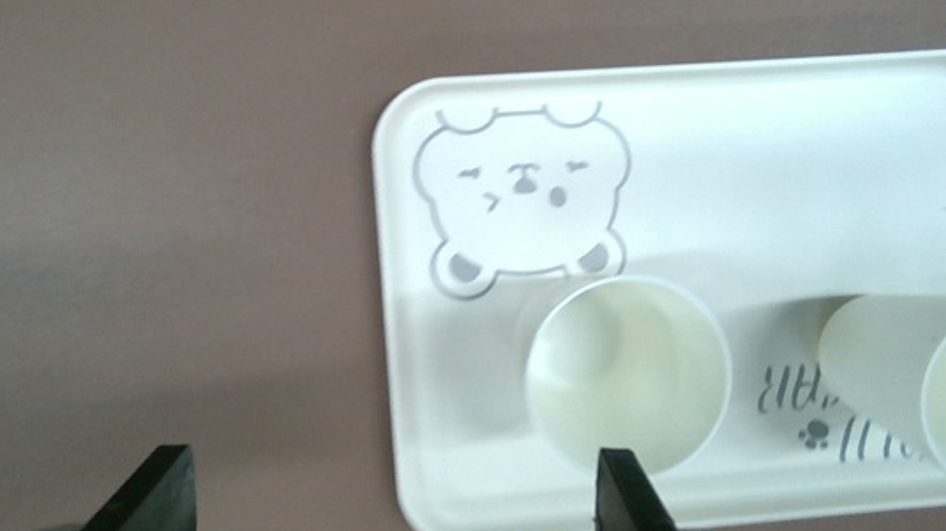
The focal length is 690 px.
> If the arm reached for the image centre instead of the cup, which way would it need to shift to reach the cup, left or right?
Right.
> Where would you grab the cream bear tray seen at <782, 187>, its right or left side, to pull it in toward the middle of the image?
Left.
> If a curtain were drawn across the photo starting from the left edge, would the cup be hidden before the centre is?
No.
